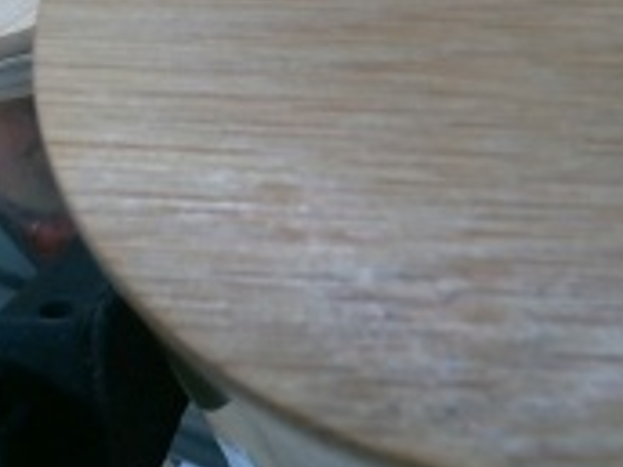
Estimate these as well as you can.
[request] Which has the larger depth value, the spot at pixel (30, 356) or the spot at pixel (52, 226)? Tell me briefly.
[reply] Farther: the spot at pixel (52, 226)
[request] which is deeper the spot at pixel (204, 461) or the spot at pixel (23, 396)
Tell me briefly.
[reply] I'd go with the spot at pixel (204, 461).
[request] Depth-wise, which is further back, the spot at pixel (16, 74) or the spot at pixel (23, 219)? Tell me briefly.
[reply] I think the spot at pixel (23, 219).
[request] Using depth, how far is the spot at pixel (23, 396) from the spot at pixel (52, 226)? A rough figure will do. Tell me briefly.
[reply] ~8 cm
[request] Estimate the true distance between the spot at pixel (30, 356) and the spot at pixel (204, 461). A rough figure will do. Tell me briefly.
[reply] Around 10 cm.
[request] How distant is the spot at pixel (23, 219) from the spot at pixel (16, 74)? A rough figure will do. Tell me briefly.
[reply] Close to 5 cm.
